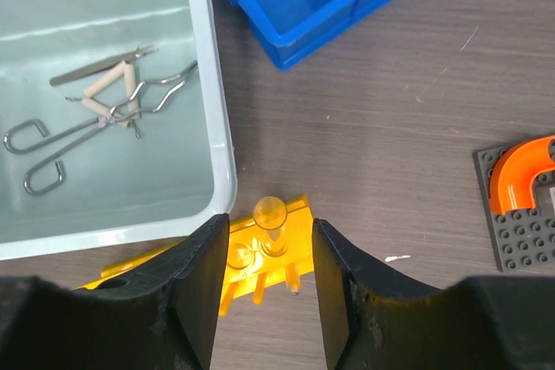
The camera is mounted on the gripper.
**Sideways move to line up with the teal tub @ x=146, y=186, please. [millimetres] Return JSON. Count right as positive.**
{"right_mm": -134}

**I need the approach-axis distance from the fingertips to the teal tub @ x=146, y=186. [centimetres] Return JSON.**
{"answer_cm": 14.3}

